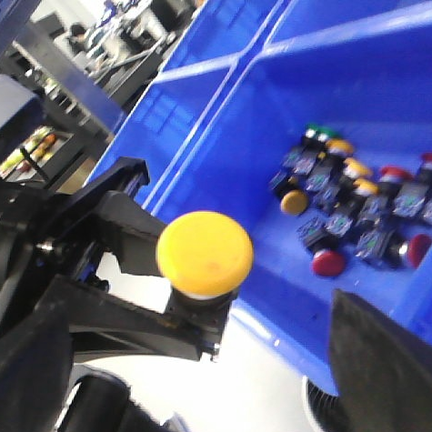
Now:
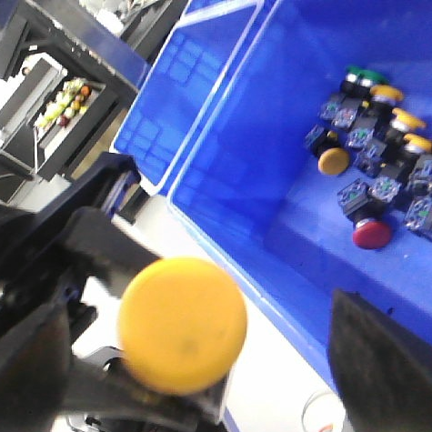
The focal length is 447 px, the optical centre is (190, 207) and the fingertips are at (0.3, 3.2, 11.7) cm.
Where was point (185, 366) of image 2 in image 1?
[210, 278]
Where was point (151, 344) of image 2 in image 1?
[186, 265]
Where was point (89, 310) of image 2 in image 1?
[103, 283]
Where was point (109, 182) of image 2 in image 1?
[125, 180]
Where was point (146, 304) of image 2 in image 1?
[181, 239]
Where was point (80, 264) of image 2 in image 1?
[103, 239]
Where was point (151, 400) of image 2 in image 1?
[172, 325]
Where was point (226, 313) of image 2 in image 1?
[239, 246]
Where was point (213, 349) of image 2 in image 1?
[230, 268]
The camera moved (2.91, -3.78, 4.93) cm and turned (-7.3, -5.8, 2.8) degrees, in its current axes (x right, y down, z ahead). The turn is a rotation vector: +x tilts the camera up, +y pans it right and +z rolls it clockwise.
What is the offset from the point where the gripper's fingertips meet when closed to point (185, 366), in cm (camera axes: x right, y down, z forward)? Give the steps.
Match in image 1: (210, 278)
Lens distortion: small
With the camera's turn undone = (210, 278) rotated by (7.3, 5.8, -2.8) degrees = (257, 219)
Shift in y = 219 - 366 = -147 px
Pixels from centre = 219 - 207 = 12 px
Depth = (focal length * move down - pixels from centre * move ahead) / shift = (447 * (-3.78) - 12 * 4.93) / (-147) = (-1689.66 - 59.16) / (-147) = -1748.82 / (-147) = 11.9 cm
Right of the camera = (x - centre x) * depth / focal length = (185 - 190) * 11.9 / 447 = -0.1 cm
Down from the camera = (y - centre y) * depth / focal length = (366 - 207) * 11.9 / 447 = 4.2 cm
From the fingertips = (right, down, depth) - fingertips = (-0.1, 4.2, 11.9) - (0.3, 3.2, 11.7) = (-0.4, 1.0, 0.2) cm
Between the fingers? maybe
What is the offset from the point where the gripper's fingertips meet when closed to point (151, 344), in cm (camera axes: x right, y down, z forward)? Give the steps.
Match in image 1: (186, 265)
Lens distortion: small
With the camera's turn undone = (186, 265) rotated by (7.3, 5.8, -2.8) degrees = (233, 207)
Shift in y = 207 - 344 = -137 px
Pixels from centre = 207 - 207 = 0 px
Depth = (focal length * move down - pixels from centre * move ahead) / shift = (447 * (-3.78) - 0 * 4.93) / (-137) = (-1689.66 - 0) / (-137) = -1689.66 / (-137) = 12.3 cm
Right of the camera = (x - centre x) * depth / focal length = (151 - 190) * 12.3 / 447 = -1.1 cm
Down from the camera = (y - centre y) * depth / focal length = (344 - 207) * 12.3 / 447 = 3.8 cm
From the fingertips = (right, down, depth) - fingertips = (-1.1, 3.8, 12.3) - (0.3, 3.2, 11.7) = (-1.4, 0.6, 0.6) cm
Between the fingers? yes
